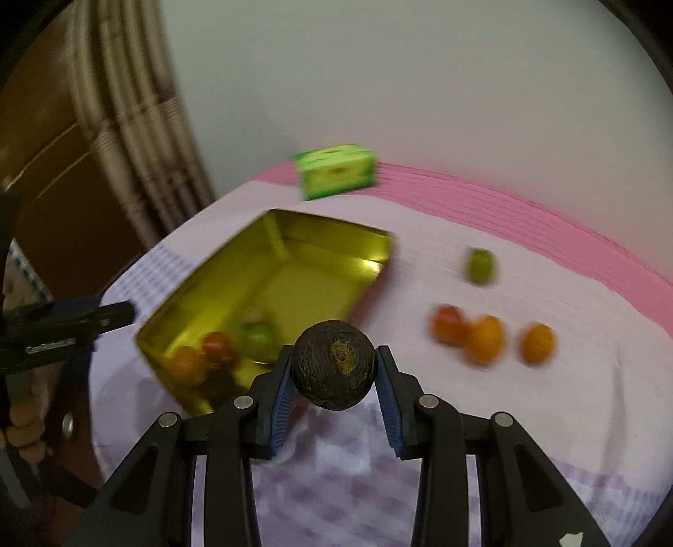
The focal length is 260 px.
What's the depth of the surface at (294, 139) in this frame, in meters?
0.592 m
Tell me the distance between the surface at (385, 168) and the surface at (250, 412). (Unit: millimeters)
501 mm
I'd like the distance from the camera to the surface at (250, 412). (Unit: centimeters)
7.2 cm
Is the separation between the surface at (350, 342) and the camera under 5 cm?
nope
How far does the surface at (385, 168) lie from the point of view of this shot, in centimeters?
47.2 cm
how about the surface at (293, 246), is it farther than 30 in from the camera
nope
